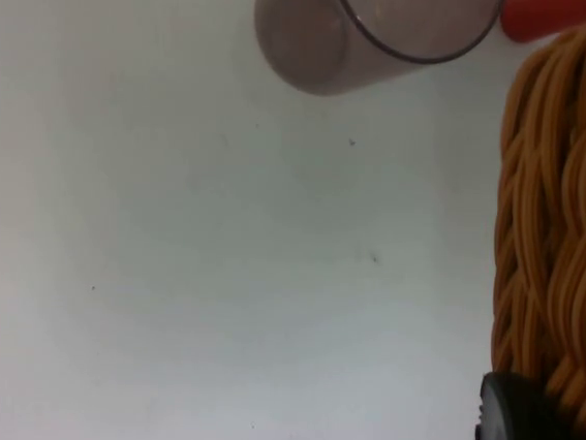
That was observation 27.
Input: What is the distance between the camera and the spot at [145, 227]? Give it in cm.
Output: About 28.0 centimeters
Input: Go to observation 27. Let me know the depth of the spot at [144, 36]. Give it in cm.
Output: About 27.9 centimeters
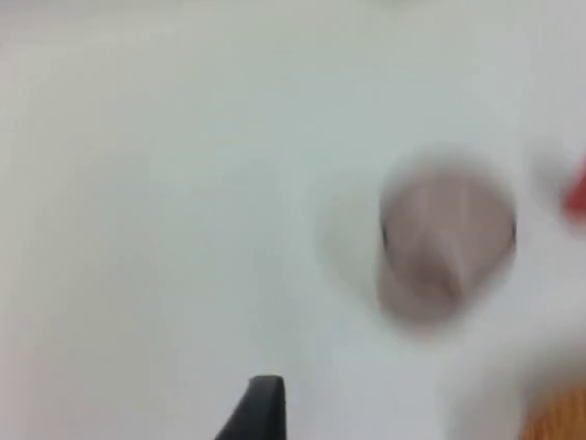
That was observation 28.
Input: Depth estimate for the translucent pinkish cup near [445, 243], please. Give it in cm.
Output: About 35.7 centimeters
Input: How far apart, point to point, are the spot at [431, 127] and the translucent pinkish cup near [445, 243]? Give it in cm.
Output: About 13.6 centimeters
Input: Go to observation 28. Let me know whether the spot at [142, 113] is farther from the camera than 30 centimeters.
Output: Yes
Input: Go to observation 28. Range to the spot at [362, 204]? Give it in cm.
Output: About 44.6 centimeters
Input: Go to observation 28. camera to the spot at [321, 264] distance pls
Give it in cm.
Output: About 43.1 centimeters
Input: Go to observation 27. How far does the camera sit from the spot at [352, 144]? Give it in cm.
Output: About 31.7 centimeters
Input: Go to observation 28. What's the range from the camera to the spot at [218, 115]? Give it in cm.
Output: About 47.6 centimeters
